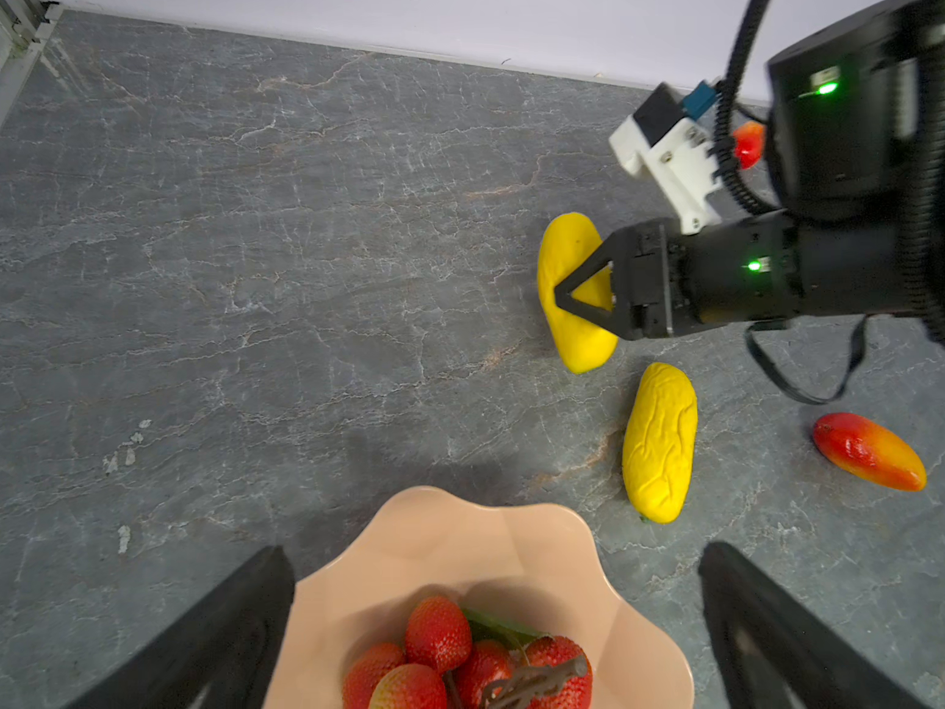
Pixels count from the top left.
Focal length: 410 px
Choose right or left: where are the gripper jaws relative to the peach scalloped plastic bowl near (432, 534) in the photo?
[1] right [2] left
Answer: 1
To place the ribbed yellow fruit near (660, 442) at the peach scalloped plastic bowl near (432, 534), which direction across the image would it travel, left or right?
[1] right [2] left
Answer: 2
